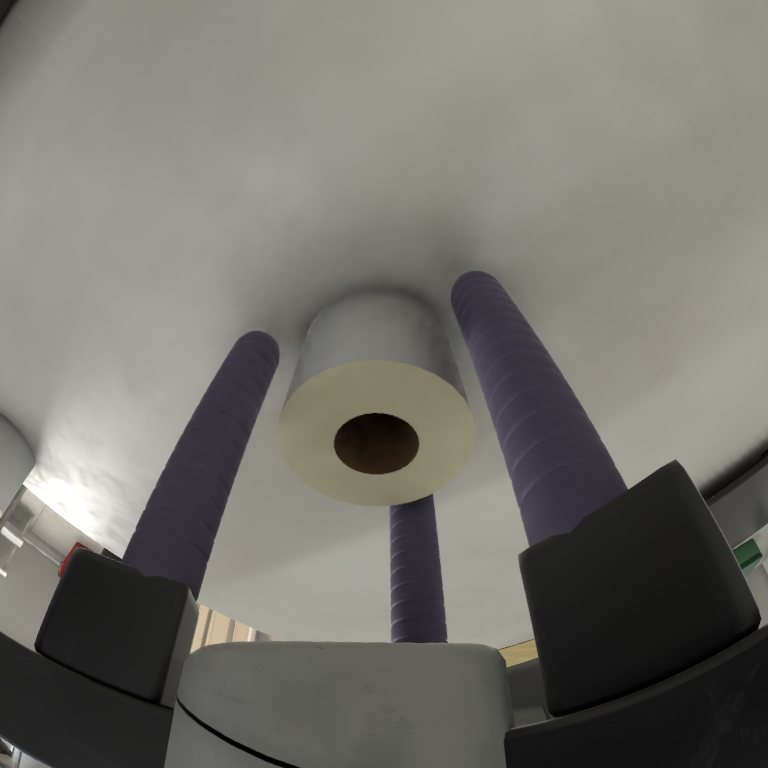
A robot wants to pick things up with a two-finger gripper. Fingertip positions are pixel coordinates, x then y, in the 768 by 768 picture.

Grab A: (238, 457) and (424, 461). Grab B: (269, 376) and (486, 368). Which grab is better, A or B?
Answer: B

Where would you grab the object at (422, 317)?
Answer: [[267, 386], [488, 385]]

